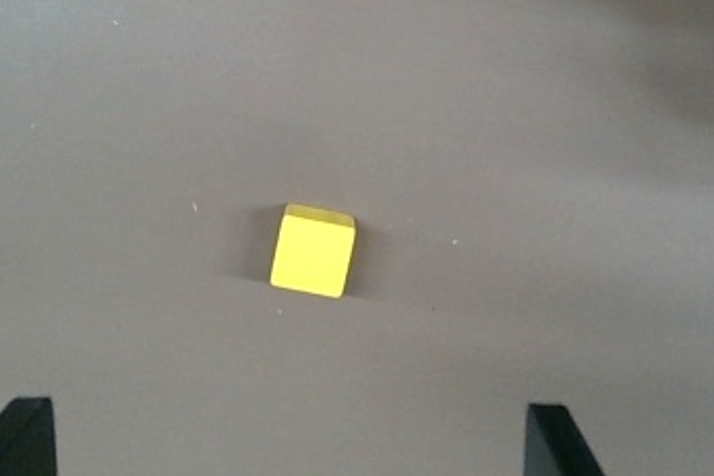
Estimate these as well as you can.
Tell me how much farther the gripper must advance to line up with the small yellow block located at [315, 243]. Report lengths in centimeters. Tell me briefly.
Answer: About 37.1 centimetres along the axis.
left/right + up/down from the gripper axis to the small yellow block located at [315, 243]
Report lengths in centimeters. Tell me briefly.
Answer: Move the gripper 0.9 centimetres left and 5.8 centimetres down.
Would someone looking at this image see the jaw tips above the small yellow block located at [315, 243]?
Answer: No.
